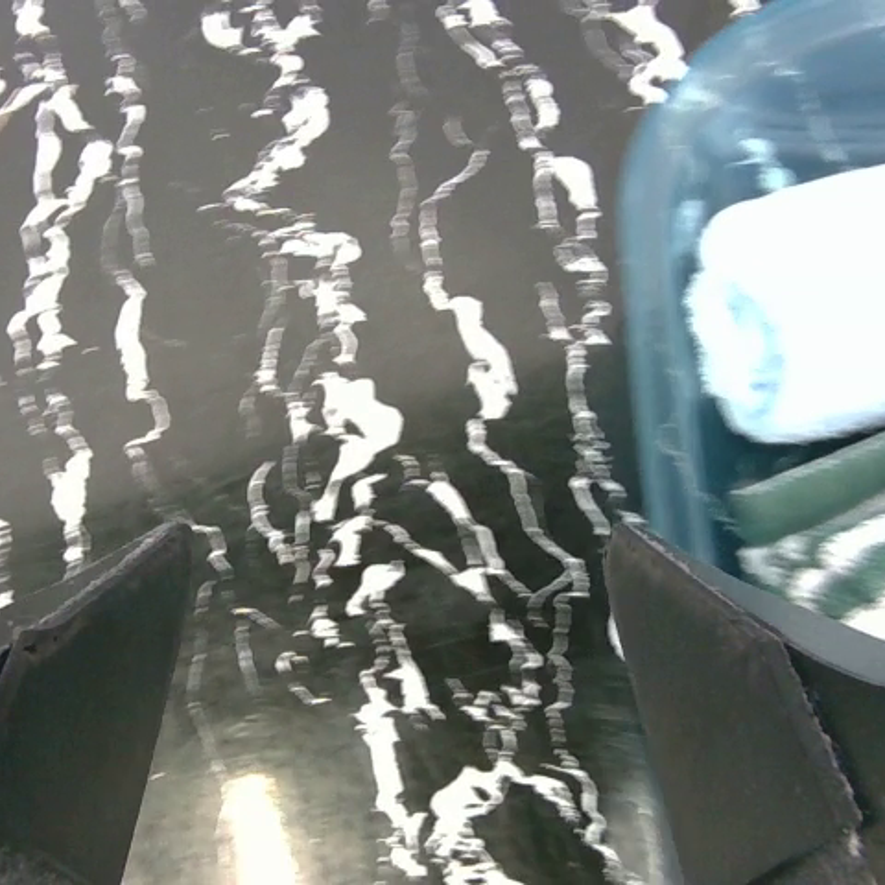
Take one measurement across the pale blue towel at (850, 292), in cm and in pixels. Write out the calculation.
Physical span ≈ 7.5 cm
Endpoints: (825, 180), (880, 424)
Span in pixels = √((880 - 825)² + (424 - 180)²) = 250 px
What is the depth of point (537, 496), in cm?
25.9
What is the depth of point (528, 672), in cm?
24.4
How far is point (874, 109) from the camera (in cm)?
27.3
